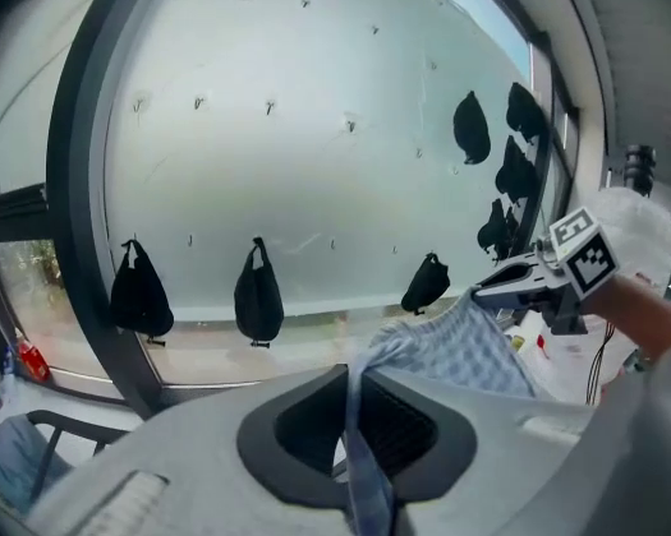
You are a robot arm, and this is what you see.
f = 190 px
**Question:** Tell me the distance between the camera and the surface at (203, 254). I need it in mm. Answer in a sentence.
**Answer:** From the viewpoint of this photo, the surface at (203, 254) is 420 mm away.

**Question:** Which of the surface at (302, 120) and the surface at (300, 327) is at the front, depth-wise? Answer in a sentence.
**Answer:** Between the surface at (300, 327) and the surface at (302, 120), the nearer to the camera turns out to be the surface at (302, 120).

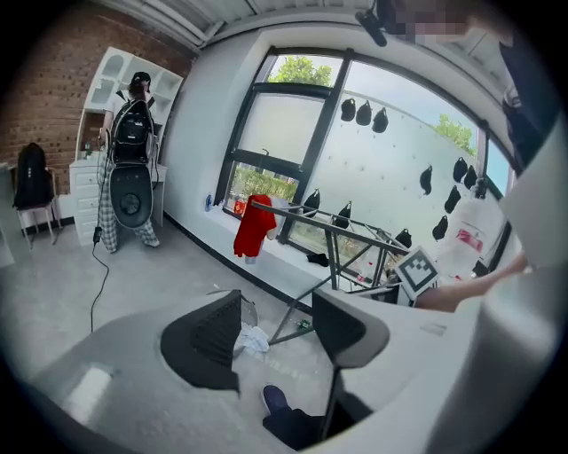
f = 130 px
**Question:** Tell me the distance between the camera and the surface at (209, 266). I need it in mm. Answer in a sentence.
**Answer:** From the viewpoint of this photo, the surface at (209, 266) is 1195 mm away.

